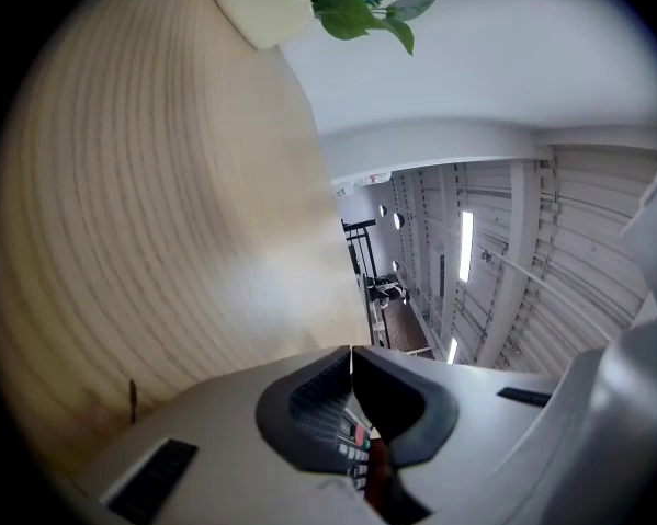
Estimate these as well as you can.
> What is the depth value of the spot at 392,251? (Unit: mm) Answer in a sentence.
The camera is separated from the spot at 392,251 by 4712mm.
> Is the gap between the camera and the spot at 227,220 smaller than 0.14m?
yes
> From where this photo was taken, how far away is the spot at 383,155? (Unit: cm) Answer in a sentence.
The distance from the camera to the spot at 383,155 is 90.5cm.
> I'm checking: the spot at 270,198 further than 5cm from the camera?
yes
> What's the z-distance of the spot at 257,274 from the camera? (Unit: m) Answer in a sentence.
Looking through the camera, the spot at 257,274 is about 0.096m away.
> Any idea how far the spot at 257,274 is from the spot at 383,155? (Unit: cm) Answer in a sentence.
A straight line from the spot at 257,274 to the spot at 383,155 would be 113.2cm long.
